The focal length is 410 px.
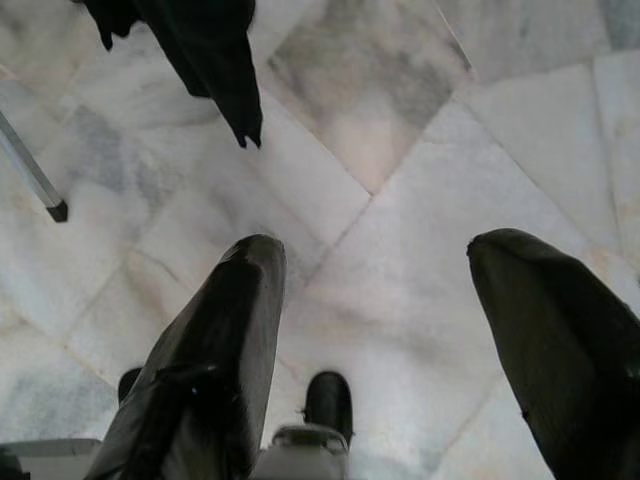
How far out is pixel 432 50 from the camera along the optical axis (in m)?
0.719

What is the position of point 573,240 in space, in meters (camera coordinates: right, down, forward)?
(0.414, 0.003, 0.653)

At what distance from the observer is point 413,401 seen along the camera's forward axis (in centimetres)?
62.0

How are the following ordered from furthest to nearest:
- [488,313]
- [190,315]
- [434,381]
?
1. [434,381]
2. [488,313]
3. [190,315]

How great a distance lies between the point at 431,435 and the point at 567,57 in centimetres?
68.0

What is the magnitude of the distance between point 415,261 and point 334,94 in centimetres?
32.7

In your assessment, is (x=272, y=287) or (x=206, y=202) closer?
(x=272, y=287)

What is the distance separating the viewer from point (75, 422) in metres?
0.651

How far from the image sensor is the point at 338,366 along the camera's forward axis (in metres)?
0.635

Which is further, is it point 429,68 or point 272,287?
point 429,68

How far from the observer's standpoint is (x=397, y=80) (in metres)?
0.713

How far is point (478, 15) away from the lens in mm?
725

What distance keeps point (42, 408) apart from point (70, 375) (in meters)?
0.067

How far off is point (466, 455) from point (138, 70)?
0.875m

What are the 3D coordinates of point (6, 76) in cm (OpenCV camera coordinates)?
(-63.1, -32.7, 80.7)

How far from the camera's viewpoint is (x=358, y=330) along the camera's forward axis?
2.108 ft

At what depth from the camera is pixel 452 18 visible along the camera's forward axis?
727mm

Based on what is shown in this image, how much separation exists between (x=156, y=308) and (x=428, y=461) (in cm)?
49.3

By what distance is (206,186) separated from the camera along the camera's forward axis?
2.302ft

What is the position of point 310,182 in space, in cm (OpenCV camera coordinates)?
(-1.6, -9.5, 69.0)

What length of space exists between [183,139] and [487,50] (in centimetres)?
56.7

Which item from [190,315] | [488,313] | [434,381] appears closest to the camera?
[190,315]

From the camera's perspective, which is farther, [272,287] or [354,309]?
[354,309]
